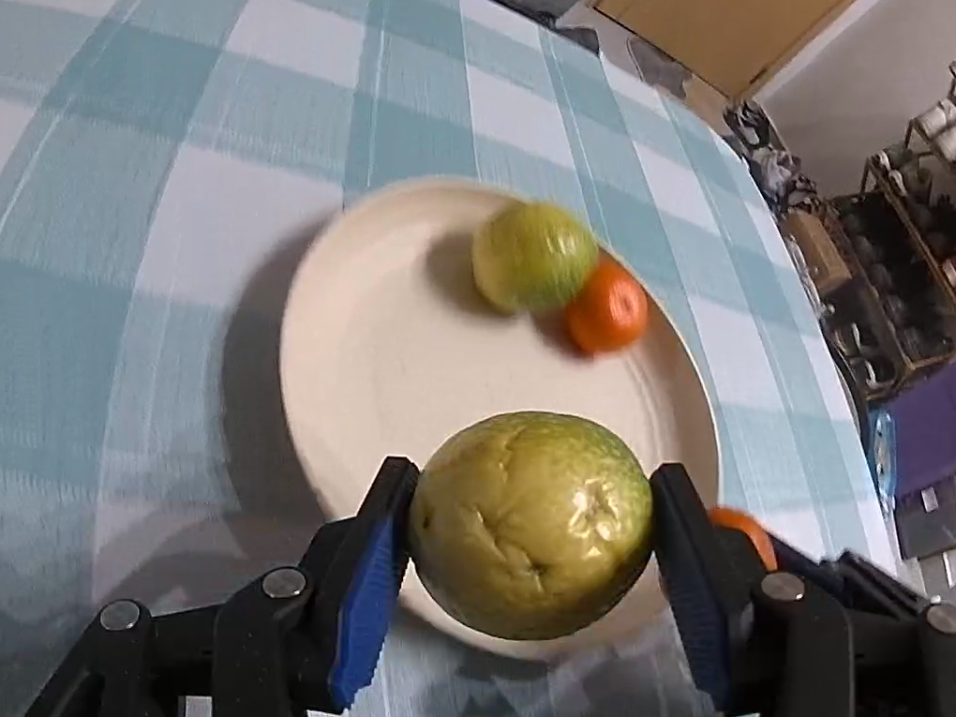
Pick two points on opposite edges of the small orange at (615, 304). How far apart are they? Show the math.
Real size ≈ 4.2 cm
Edge pixels: (582, 352), (634, 278)
Size in the image = √((634 − 582)² + (352 − 278)²) = 90 px
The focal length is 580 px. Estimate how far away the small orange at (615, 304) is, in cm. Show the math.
Depth = focal length × real size ÷ size in the image = 580 × 4.2 ÷ 90 = 27.1 cm
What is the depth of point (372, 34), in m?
0.32
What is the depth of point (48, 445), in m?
0.12
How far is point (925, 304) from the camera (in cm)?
145.1
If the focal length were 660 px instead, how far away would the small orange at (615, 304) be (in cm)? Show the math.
Depth = focal length × real size ÷ size in the image = 660 × 4.2 ÷ 90 = 30.8 cm
